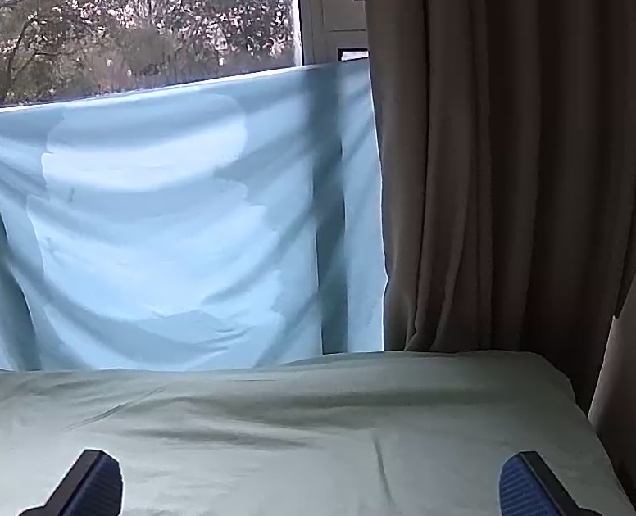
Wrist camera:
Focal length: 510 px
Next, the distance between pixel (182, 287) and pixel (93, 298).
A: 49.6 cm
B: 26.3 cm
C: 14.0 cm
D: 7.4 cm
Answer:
B
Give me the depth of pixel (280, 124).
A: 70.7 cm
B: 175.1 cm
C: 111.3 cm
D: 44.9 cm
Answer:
C
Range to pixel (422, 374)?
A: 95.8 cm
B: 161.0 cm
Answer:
A
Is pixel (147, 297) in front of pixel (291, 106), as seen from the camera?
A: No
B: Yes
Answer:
A
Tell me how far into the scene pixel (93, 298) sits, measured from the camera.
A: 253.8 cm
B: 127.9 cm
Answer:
B
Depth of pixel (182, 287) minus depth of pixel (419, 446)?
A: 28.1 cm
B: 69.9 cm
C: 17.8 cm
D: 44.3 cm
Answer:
D
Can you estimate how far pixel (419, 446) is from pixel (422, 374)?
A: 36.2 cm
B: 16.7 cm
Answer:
B
